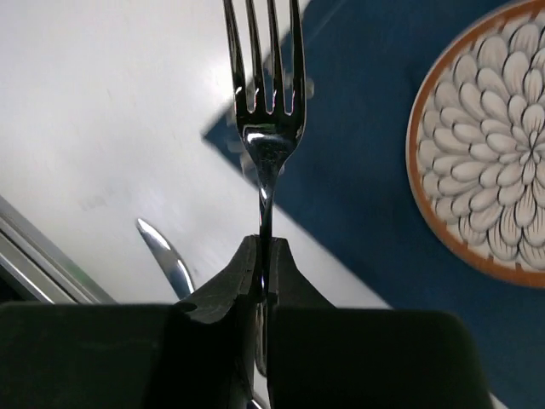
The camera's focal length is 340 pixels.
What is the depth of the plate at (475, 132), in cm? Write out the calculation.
Actual span ~ 17.6 cm
Opposite edges: (475, 23), (475, 267)
Span in pixels = 267 - 23 = 244 px
Depth = focal length * actual span / span in pixels = 340 * 17.6 / 244 = 24.5 cm
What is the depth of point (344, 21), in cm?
28.1
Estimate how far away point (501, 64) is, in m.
0.255
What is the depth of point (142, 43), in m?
0.313
